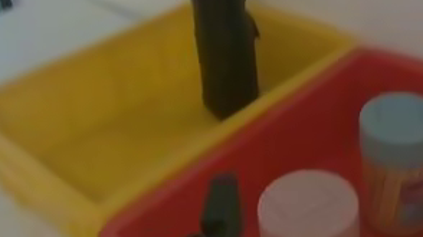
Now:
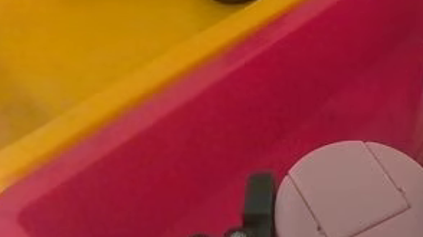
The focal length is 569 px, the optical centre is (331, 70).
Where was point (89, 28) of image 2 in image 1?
[134, 149]
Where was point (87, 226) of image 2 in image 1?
out of view
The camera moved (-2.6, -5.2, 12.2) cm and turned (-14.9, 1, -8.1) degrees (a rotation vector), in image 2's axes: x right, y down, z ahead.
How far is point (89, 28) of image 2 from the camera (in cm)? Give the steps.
Same point in image 1: (134, 149)
Lens distortion: small
Corrected for the turn = (134, 149) rotated by (14.9, -1, 8.1) degrees = (123, -29)
Parallax in y = -29 − 28 = -57 px
Pixels from centre = -29 − 70 = -99 px
Depth = (focal length × move down − pixels from centre × move ahead) / parallax = (569 × (-5.2) − (-99) × 12.2) / (-57) = (-2958.8 − (-1207.8)) / (-57) = -1751 / (-57) = 30.7 cm
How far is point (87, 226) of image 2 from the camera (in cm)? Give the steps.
Same point in image 1: out of view, so can't triangulate
Depth ≈ 19.1 cm
